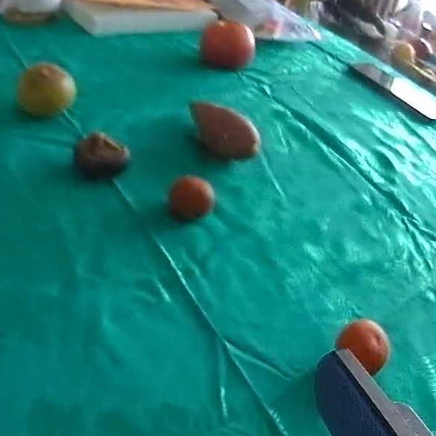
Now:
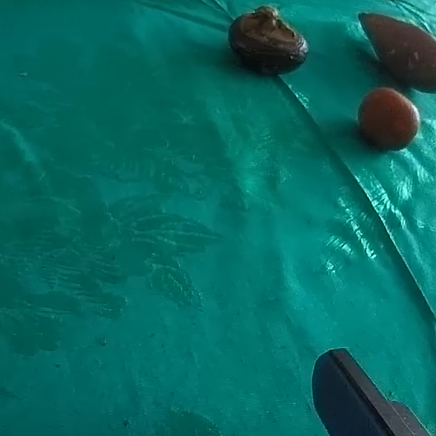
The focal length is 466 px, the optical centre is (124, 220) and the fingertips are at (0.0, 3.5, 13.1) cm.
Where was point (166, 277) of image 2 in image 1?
[30, 329]
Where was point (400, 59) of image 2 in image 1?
[215, 141]
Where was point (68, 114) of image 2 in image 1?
out of view
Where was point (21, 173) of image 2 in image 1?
out of view
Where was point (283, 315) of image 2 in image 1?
[100, 343]
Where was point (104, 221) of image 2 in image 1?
out of view
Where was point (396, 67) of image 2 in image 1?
[213, 147]
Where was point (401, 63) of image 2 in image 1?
[216, 144]
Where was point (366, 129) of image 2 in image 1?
[174, 208]
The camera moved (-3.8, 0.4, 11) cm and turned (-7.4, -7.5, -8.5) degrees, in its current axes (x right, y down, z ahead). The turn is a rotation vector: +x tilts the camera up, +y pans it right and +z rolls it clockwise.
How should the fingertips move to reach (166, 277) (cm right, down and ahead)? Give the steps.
Match in image 1: (30, 329)
Lens distortion: too large to triangulate
Estimated depth ≈ 14.3 cm
Right of the camera = (x - centre x) * depth / focal length = (166 - 124) * 14.3 / 466 = 1.3 cm
Down from the camera = (y - centre y) * depth / focal length = (277 - 220) * 14.3 / 466 = 1.7 cm
From the fingertips = (right, down, depth) - fingertips = (1.3, 1.7, 14.3) - (0.0, 3.5, 13.1) = (1.3, -1.8, 1.2) cm
Is that point where the fingertips would close? no
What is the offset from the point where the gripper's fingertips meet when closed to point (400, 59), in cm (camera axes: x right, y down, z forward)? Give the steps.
Match in image 1: (215, 141)
Lens distortion: too large to triangulate
Estimated depth ≈ 24.2 cm
Right of the camera ≈ 17.3 cm
Down from the camera ≈ -10.1 cm
From the fingertips = (right, down, depth) - fingertips = (17.3, -10.1, 24.2) - (0.0, 3.5, 13.1) = (17.3, -13.6, 11.1) cm
Is that point where the fingertips would close? no
